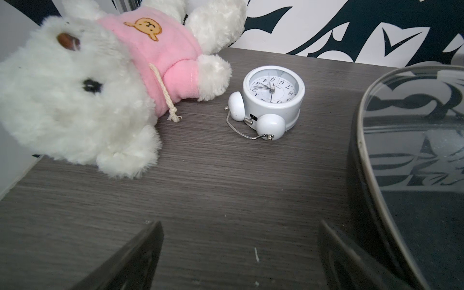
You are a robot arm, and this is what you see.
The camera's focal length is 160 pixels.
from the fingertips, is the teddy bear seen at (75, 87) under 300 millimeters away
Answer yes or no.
yes
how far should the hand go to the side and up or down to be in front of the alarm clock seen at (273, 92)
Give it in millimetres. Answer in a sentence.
The in-plane displacement between the gripper axis and the alarm clock seen at (273, 92) amounts to 48 millimeters right and 44 millimeters up.
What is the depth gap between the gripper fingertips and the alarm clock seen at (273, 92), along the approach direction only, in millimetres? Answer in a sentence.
Ignoring sideways offset, the alarm clock seen at (273, 92) is ahead of the fingertips along the tool axis by 152 millimeters.
